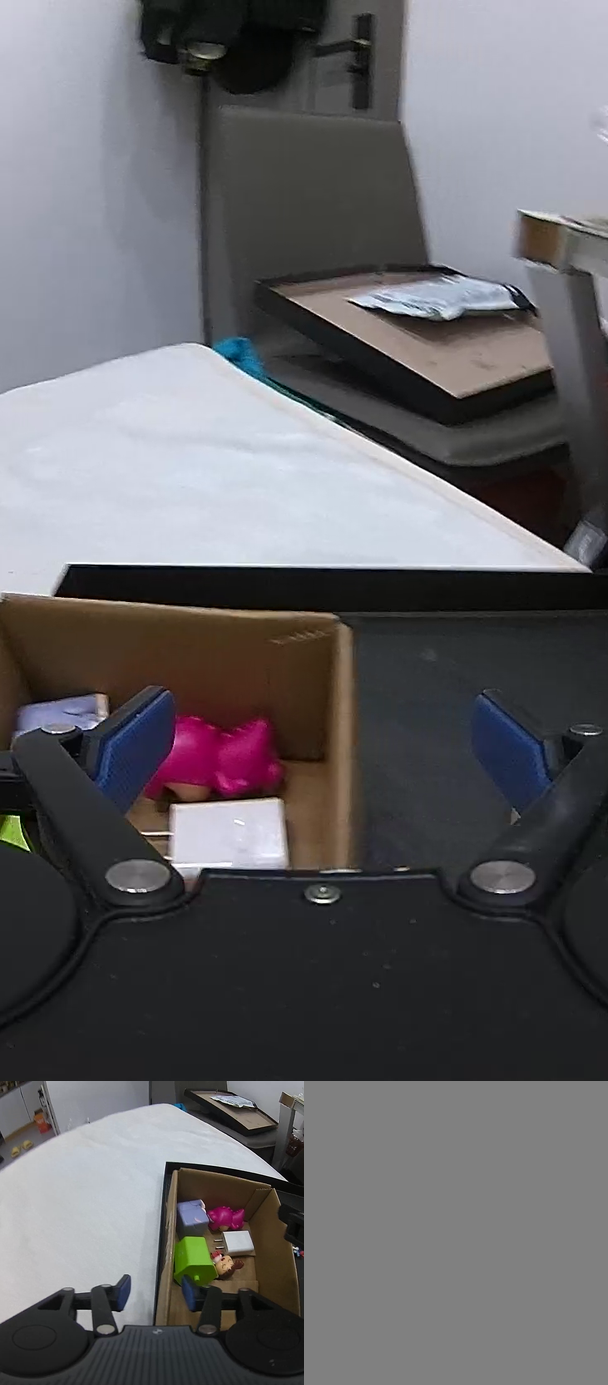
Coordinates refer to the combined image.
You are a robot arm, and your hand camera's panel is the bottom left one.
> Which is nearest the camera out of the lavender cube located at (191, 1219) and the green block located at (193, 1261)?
green block
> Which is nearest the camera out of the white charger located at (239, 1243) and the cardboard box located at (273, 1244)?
cardboard box
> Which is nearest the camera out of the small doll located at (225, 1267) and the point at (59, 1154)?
small doll located at (225, 1267)
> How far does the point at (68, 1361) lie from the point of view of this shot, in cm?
3.9
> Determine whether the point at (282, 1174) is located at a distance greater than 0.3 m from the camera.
Yes.
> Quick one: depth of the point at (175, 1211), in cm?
18.1
